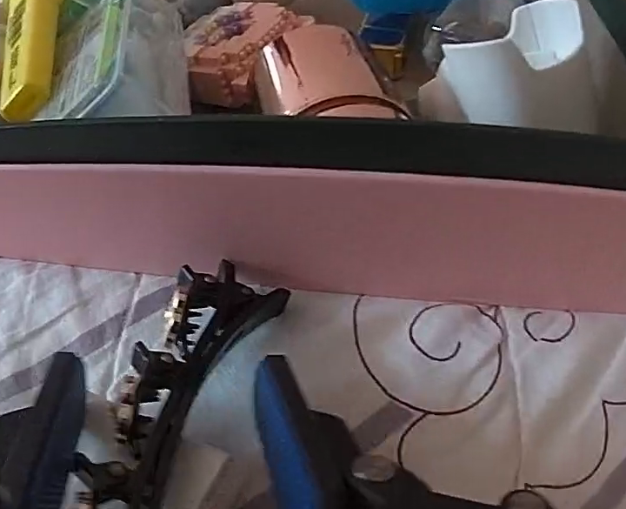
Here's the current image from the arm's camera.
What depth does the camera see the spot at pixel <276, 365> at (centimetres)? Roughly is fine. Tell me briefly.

Roughly 11 centimetres.

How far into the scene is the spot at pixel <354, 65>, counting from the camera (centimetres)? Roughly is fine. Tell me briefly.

The depth is 14 centimetres.

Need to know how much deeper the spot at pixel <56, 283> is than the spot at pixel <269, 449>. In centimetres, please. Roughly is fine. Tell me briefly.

It's 6 centimetres deeper.

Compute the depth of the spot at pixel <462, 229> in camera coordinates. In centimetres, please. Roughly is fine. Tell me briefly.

Its depth is about 12 centimetres.

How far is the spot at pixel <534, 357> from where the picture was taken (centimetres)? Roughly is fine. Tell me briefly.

Around 13 centimetres.

